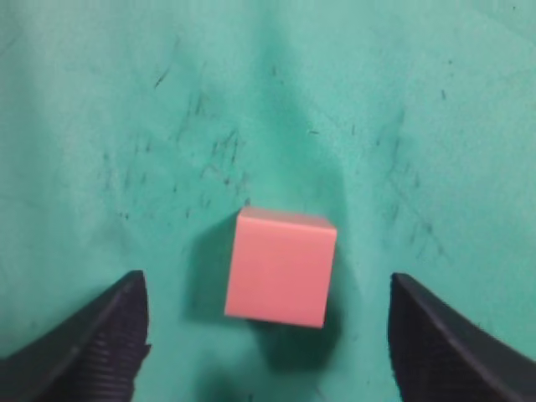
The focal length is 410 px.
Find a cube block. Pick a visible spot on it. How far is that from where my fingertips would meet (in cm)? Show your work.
Where the fingertips would meet: at (265, 272), depth ≈ 12.1 cm
Cube block: at (280, 268), depth ≈ 12.3 cm
Forward = object depth − fingertip depth = 12.3 − 12.1 = 0.2 cm
Right of the fingertips ≈ 0.4 cm
Down from the fingertips ≈ -0.1 cm
Distance = √(forward² + right² + down²) = √(0.2² + 0.4² + (-0.1)²) = 0.5 cm
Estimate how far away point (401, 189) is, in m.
0.15
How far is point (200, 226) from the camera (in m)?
0.15
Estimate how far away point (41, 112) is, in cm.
15.0
